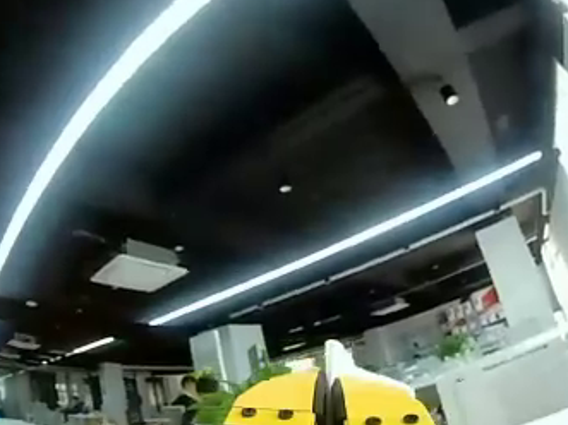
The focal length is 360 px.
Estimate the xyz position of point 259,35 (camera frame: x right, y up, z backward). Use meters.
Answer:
(-0.179, 1.073, -2.032)

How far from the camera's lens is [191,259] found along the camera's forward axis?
4138 mm

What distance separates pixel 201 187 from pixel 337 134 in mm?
1259

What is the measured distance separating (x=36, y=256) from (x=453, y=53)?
4651 millimetres

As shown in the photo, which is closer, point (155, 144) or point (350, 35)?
point (350, 35)

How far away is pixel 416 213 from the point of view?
149.55 inches

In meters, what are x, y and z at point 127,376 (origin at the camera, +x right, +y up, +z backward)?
(-2.695, -2.690, -5.234)

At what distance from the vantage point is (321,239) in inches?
162.18

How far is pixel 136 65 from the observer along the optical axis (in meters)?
1.707

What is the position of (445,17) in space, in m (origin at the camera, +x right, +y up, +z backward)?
(0.976, 1.241, -1.892)

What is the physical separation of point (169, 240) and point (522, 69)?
379.4cm

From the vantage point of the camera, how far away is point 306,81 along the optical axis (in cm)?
237.4

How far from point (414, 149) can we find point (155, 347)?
16.694 ft

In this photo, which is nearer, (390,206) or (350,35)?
(350,35)

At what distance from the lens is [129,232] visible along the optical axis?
3526 millimetres

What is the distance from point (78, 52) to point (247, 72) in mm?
1146

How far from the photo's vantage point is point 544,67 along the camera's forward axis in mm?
2376

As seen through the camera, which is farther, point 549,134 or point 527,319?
point 527,319

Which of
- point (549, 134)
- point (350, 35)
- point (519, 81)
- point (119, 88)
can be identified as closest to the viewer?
point (119, 88)

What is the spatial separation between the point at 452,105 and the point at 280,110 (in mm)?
1356

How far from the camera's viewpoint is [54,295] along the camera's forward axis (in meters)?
4.323

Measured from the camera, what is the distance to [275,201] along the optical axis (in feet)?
11.309

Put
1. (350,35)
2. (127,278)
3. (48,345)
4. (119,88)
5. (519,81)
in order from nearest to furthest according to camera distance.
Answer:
(119,88) < (350,35) < (519,81) < (127,278) < (48,345)
